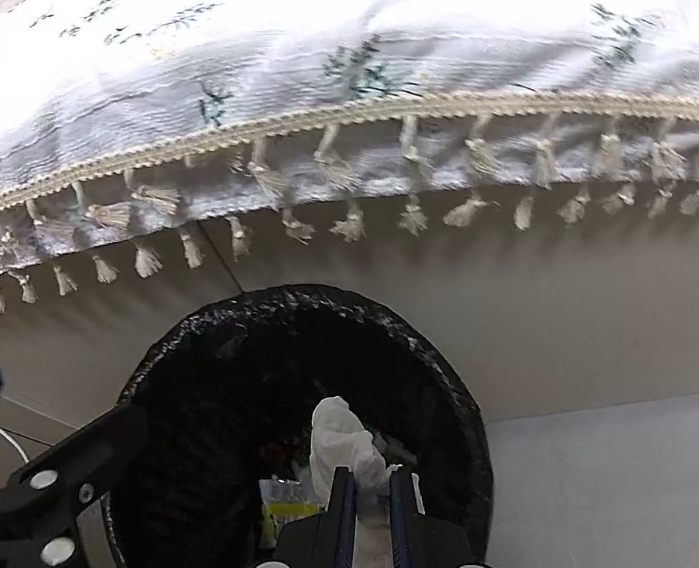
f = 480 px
> Give me the depth of point (139, 423). No need to be exact. Spell it out.
Fourteen centimetres.
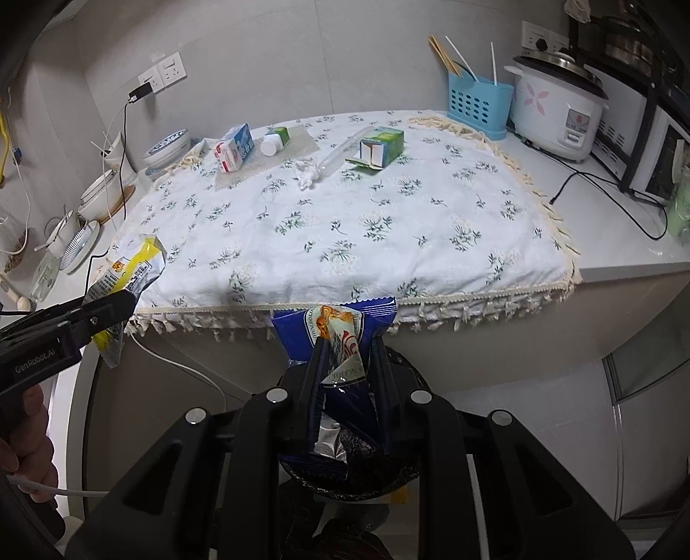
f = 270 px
> Give me the depth of point (295, 178). No need to be exact. Spell it out.
Forty-two centimetres.
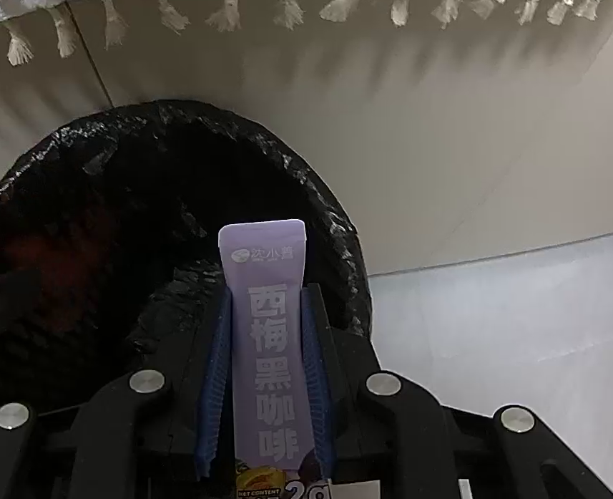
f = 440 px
> Give me the depth of point (420, 250). No need to be exact. Spell it out.
Seventy-one centimetres.
